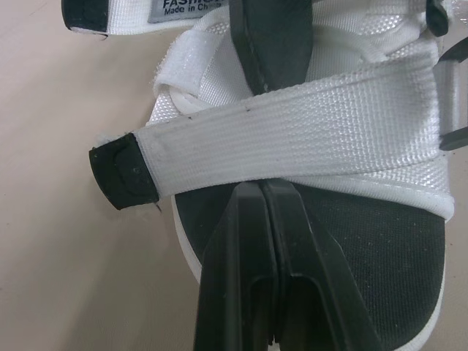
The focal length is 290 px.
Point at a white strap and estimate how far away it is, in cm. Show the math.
Pixel: (368, 120)
Edge pixels: (150, 172), (436, 104)
Apparent size = √((436 - 150)² + (172 - 104)²) = 294 px
True size ≈ 8.4 cm
Distance = focal length · true size / apparent size = 290 · 8.4 / 294 = 8.3 cm
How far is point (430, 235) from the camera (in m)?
0.088
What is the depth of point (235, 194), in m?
0.080
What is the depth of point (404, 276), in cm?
8.5
